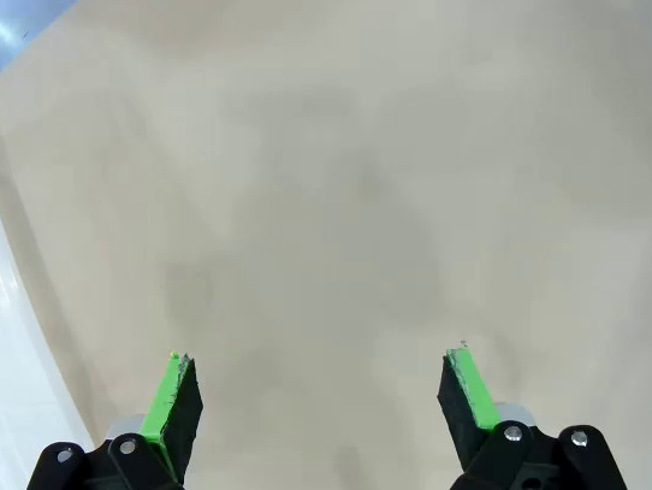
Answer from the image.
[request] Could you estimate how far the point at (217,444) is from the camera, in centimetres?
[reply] 23.9 centimetres
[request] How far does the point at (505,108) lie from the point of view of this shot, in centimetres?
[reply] 24.4 centimetres
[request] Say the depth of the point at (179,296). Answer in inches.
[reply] 9.9 inches
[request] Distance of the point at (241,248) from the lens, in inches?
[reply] 9.9 inches
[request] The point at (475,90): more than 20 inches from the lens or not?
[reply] no
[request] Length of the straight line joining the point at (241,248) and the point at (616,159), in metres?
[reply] 0.244 metres
